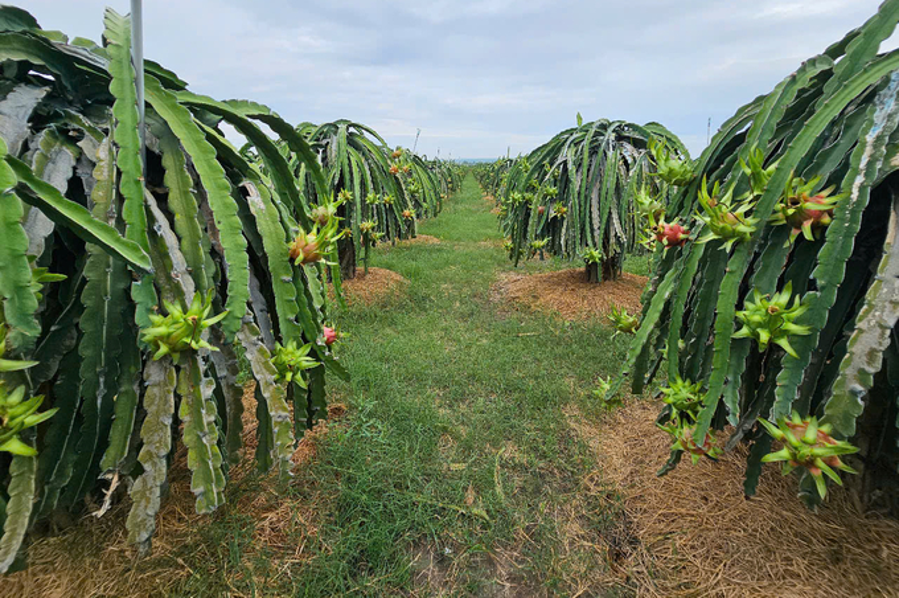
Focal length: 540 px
Measured across, the dragon fruit plant at column 583, row 191 comes to 5.3 feet.
